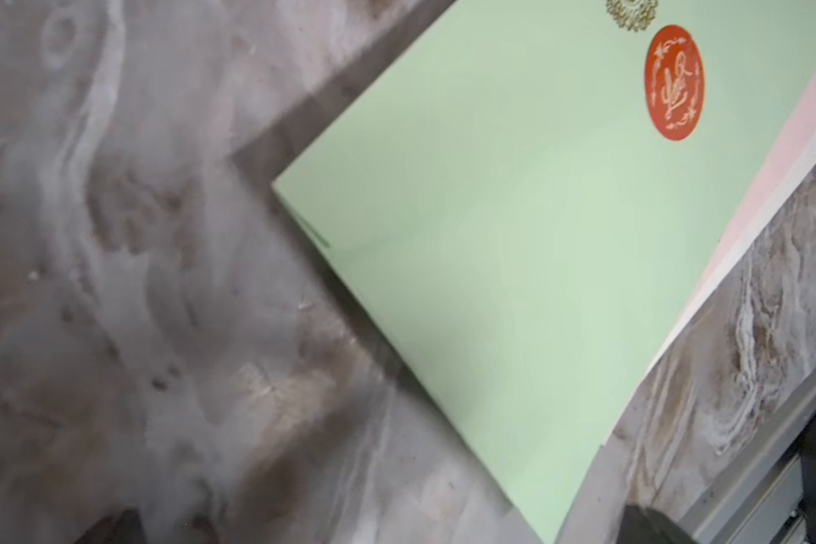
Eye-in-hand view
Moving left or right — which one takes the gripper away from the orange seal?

left

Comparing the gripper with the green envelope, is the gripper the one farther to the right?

nope

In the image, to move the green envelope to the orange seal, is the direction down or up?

up

